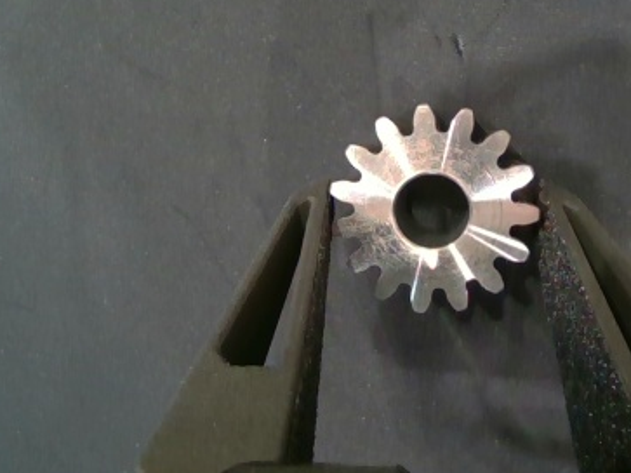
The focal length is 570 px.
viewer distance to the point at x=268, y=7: 5.3 in
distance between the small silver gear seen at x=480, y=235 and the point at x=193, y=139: 3.0 in
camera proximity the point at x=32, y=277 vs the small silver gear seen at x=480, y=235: the small silver gear seen at x=480, y=235
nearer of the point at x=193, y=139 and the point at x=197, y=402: the point at x=197, y=402
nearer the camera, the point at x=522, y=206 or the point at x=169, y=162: the point at x=522, y=206
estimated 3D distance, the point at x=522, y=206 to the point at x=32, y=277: 5.2 in
